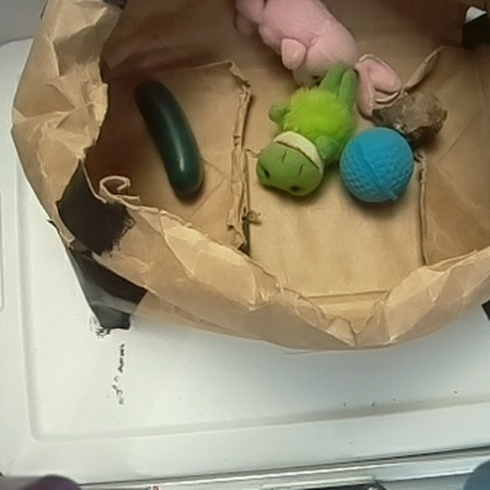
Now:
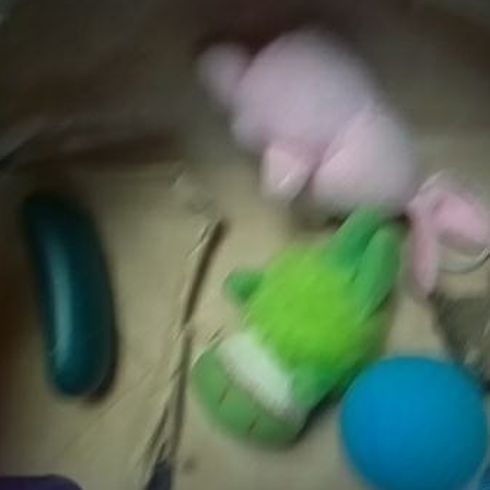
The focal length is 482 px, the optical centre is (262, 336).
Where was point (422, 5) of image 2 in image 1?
out of view
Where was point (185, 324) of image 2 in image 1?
[243, 147]
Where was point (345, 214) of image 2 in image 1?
[325, 71]
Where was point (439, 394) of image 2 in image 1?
[388, 137]
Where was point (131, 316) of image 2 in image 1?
[208, 149]
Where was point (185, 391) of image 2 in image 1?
[249, 183]
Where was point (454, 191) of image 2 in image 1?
[376, 61]
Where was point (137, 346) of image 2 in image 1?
[215, 165]
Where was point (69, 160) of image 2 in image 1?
[151, 69]
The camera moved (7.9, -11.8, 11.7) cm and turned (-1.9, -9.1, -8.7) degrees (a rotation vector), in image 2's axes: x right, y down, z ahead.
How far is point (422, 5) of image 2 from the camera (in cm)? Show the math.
Same point in image 1: out of view, so can't triangulate
Depth by eye ≈ 12.3 cm
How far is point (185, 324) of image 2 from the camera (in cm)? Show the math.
Same point in image 1: (243, 147)
Lens distortion: small
With the camera's turn undone = (243, 147) rotated by (1.9, 9.1, 8.7) degrees = (351, 131)
Disparity in y = 131 − 324 = -193 px
Pixels from centre = 131 − 336 = -205 px
Depth = (focal length × move down − pixels from centre × move ahead) / disparity = (482 × (-11.8) − (-205) × 11.7) / (-193) = (-5687.6 − (-2398.5)) / (-193) = -3289.1 / (-193) = 17.0 cm
